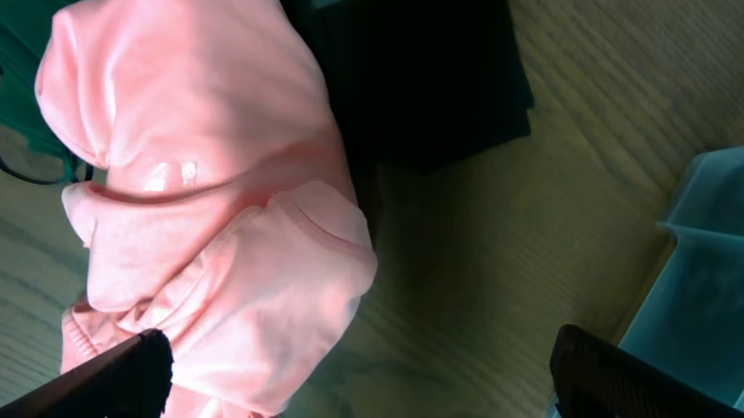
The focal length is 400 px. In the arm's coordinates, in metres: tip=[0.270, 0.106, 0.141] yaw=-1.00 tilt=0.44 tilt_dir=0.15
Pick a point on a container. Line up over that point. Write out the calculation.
Container: at (695, 268)
Where the gripper would land: (315, 275)
Gap right in the picture ≈ 0.257 m
Gap up in the picture ≈ -0.015 m
Picture right, in the arm's axes = (cos(yaw), sin(yaw)) = (cos(-1.00), sin(-1.00)) = (0.540, -0.841)
Picture up, in the arm's axes = (-sin(yaw), cos(yaw)) = (0.841, 0.540)
Move = gap right × picture right + gap up × picture up = 0.257 × (0.540, -0.841) + (-0.015) × (0.841, 0.540) = (0.126, -0.224) m
New position = tip + move = (0.270, 0.106) + (0.126, -0.224) = (0.396, -0.118) m
Distance to move = √(0.126² + (-0.224)²) = 0.257 m
Lined up already (within 0.02 m)? 0.257 ≥ 0.02, so no
